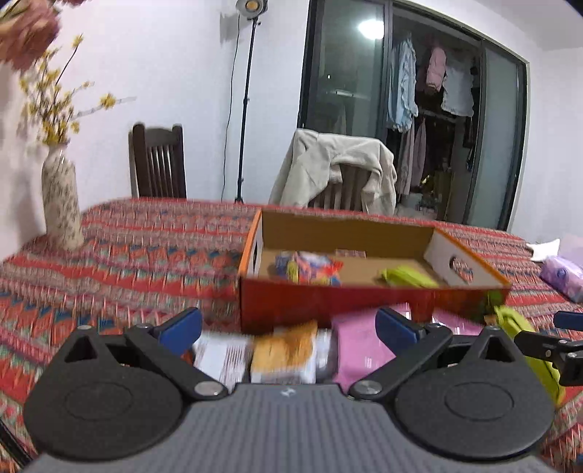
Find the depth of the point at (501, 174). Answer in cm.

Depth: 206.4 cm.

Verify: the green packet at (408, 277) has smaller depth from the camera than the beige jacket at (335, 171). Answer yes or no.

Yes.

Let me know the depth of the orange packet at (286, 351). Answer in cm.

20.0 cm or so.

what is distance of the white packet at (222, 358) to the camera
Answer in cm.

About 20.1 cm.

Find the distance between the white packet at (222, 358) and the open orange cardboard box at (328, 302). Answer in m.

The distance is about 0.100 m.

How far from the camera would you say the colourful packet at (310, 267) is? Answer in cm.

Depth: 33.1 cm.

